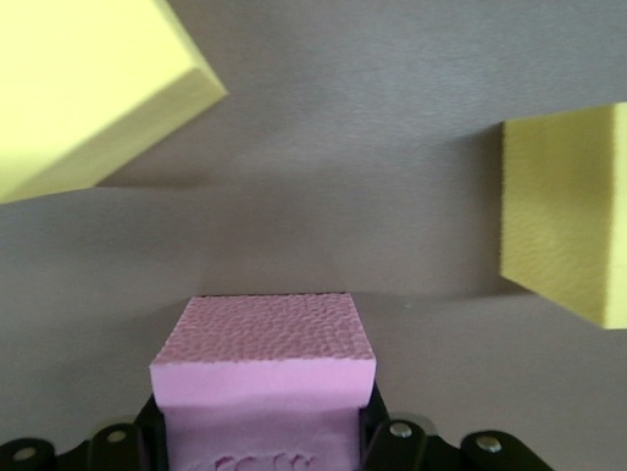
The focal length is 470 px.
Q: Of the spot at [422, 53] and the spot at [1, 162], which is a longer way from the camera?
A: the spot at [422, 53]
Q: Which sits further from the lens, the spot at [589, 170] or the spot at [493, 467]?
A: the spot at [589, 170]
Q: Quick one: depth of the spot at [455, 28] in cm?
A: approximately 16.9 cm
